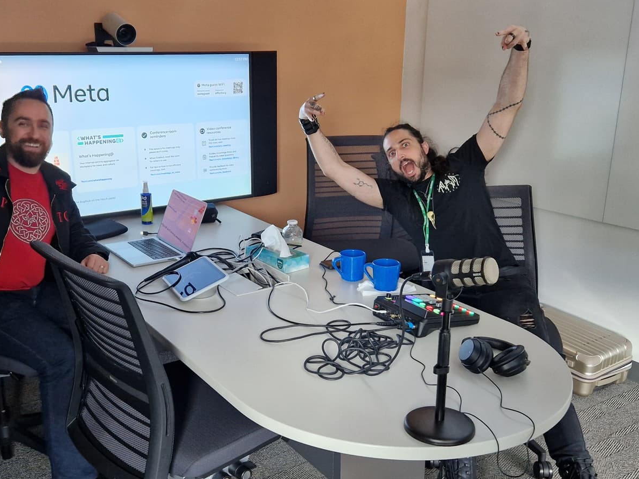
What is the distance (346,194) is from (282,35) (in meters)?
0.97

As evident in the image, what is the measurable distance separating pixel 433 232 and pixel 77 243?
1.34m

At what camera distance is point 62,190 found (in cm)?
246

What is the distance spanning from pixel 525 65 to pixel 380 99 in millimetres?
1486

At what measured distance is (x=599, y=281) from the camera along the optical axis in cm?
329

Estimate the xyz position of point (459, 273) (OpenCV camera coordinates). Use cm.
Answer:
(29, 7, 144)

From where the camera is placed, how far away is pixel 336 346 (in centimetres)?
171

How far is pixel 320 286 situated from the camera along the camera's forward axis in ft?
7.05

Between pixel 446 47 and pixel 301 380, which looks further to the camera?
pixel 446 47

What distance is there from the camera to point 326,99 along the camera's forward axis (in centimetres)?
381

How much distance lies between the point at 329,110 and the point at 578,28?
4.33 feet

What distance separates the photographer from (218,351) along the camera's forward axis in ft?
5.46

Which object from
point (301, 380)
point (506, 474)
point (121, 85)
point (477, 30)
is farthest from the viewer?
point (477, 30)

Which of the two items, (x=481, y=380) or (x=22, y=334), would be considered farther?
(x=22, y=334)

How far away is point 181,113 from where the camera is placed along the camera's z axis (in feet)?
10.3

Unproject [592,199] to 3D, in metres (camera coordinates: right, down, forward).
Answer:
(1.25, -0.18, 3.21)

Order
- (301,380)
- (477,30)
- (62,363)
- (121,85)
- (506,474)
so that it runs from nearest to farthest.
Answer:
(301,380) < (62,363) < (506,474) < (121,85) < (477,30)

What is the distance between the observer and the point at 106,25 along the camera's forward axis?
292 centimetres

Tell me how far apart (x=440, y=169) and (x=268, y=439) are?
1.37m

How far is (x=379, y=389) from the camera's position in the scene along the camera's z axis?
1510mm

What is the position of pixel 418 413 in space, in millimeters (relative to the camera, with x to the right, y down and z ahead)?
(202, 357, 1391)

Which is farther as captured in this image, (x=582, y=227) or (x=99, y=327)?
(x=582, y=227)

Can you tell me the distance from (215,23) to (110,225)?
3.90 ft
